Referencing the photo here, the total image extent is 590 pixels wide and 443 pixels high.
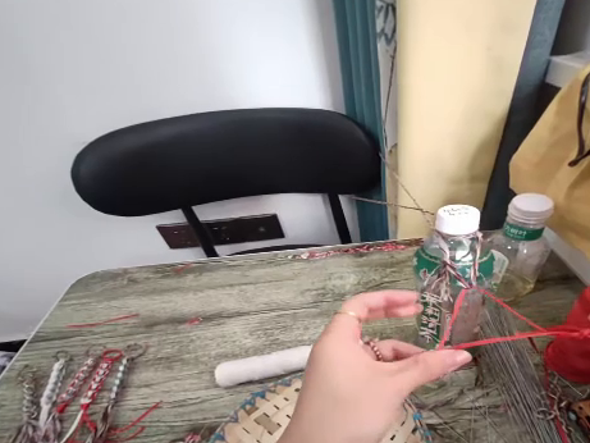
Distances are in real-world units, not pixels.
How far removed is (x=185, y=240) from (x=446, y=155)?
67.0cm

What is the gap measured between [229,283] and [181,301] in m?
0.068

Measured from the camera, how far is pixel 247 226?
0.950m

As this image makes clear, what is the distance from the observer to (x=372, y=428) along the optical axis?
167mm

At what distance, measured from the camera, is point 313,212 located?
0.918 metres

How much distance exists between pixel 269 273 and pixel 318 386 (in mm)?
389

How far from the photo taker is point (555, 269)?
0.488 metres

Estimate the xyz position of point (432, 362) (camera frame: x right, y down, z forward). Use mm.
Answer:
(72, 99, 195)

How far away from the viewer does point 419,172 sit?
1.665ft

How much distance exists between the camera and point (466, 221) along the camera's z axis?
0.904 ft

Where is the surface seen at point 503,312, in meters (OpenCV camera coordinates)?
(0.242, 0.139, 0.424)

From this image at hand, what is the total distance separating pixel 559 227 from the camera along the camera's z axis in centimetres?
37.4

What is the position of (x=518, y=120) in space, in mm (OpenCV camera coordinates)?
(255, -153, 447)

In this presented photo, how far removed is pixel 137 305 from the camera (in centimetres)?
56.0

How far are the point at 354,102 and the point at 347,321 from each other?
0.545 m

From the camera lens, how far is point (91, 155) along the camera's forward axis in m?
0.680
